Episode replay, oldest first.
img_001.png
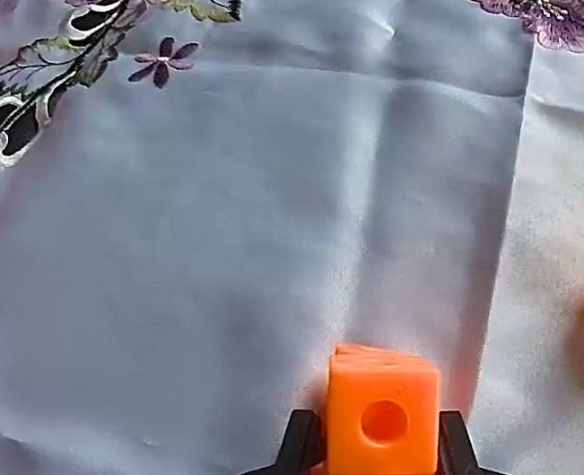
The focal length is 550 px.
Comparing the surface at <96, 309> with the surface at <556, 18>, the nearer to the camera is the surface at <96, 309>.
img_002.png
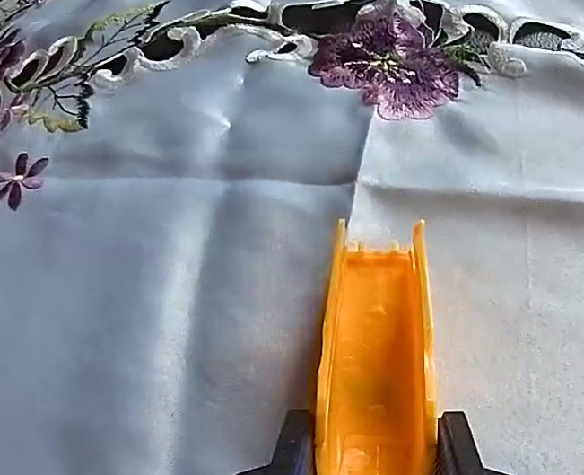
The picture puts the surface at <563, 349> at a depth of 13 cm.
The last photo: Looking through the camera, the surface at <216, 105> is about 20 cm away.
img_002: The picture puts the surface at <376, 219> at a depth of 16 cm.
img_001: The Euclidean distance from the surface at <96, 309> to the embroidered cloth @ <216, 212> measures 5 cm.
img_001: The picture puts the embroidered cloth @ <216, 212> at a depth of 17 cm.
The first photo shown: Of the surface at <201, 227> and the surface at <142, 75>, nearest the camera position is the surface at <201, 227>.
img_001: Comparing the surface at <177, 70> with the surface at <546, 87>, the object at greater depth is the surface at <177, 70>.
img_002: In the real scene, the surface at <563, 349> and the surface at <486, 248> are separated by 4 cm, point to point.
